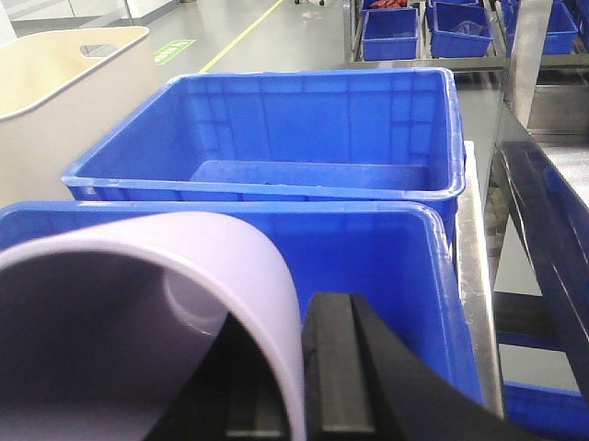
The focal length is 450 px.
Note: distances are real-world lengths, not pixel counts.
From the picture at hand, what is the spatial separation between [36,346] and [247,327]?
0.212 ft

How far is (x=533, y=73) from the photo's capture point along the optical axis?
62.7cm

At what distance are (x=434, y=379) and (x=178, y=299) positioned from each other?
11.0 centimetres

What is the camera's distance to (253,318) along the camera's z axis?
8.4cm

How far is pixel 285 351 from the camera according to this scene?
0.087 m

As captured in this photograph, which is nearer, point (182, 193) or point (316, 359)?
point (316, 359)

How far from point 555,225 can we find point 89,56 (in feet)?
2.550

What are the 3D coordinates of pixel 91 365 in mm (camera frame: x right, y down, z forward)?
(-58, 46, 131)

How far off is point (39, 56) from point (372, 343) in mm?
899

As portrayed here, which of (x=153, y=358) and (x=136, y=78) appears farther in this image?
(x=136, y=78)

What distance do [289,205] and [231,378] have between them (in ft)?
1.069

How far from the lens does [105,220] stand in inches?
17.50

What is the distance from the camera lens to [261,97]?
0.721 m

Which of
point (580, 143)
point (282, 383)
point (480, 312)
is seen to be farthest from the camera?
point (580, 143)

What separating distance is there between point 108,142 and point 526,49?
1.849ft

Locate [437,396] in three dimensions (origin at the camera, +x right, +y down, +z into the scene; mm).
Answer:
(23, 31, 73)

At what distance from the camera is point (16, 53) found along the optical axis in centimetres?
77.4

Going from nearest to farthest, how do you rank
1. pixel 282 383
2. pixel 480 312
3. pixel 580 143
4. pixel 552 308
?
pixel 282 383
pixel 480 312
pixel 552 308
pixel 580 143

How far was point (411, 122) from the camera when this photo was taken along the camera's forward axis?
0.690 metres

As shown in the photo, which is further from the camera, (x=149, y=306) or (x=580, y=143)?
(x=580, y=143)

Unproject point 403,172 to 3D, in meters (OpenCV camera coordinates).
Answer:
(0.173, -0.051, 0.721)

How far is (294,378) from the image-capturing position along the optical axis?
0.084 m

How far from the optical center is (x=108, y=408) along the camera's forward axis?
0.127 meters
